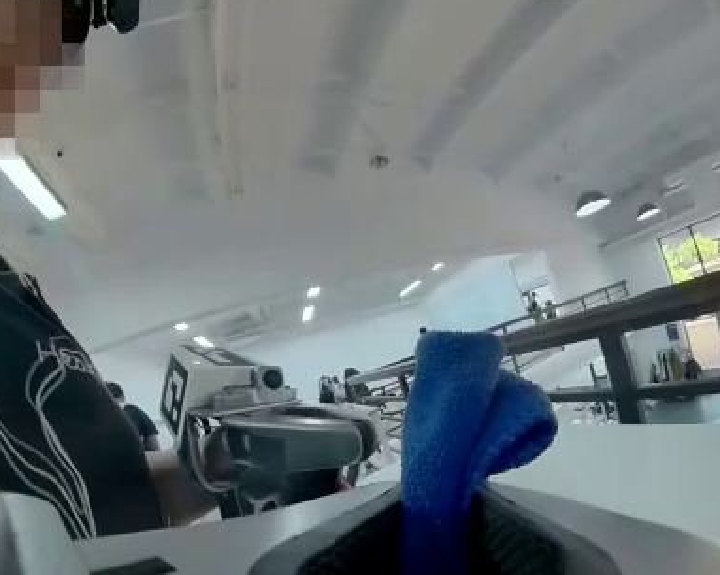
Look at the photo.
The camera's distance to point (223, 227) comes out to 347 centimeters.
Along the camera's viewing axis, point (602, 312) is 55 centimeters out.
Checking point (436, 195) against point (347, 508), the farther from the camera turns out to be point (436, 195).
In this image, the depth of point (253, 466) is roughly 18 centimeters.
The picture puts point (421, 526) at a depth of 7 centimeters.
Between point (628, 112) and point (253, 466), the distance is 552 centimeters.
Measured from the camera, point (628, 112) is 283 centimeters away.
